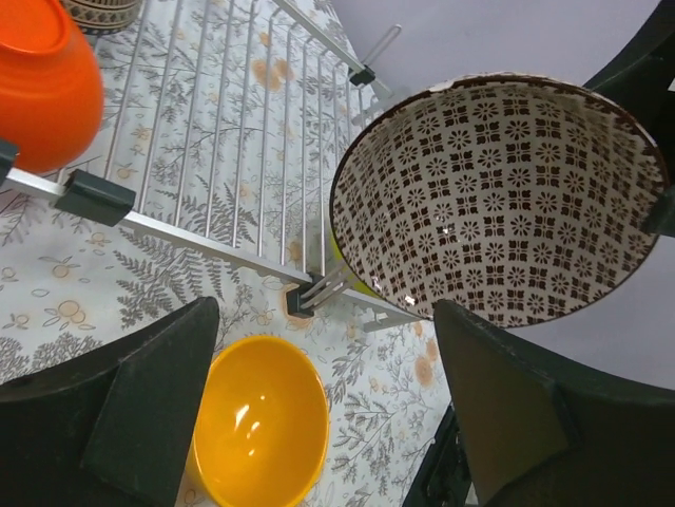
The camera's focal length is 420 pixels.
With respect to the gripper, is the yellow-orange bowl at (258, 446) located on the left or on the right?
Left
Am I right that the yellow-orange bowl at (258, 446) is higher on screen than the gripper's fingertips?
No
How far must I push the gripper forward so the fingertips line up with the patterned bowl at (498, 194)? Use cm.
5.6 cm
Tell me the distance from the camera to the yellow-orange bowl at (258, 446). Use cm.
29.5 cm
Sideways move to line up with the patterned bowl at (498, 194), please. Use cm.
7.6 cm right
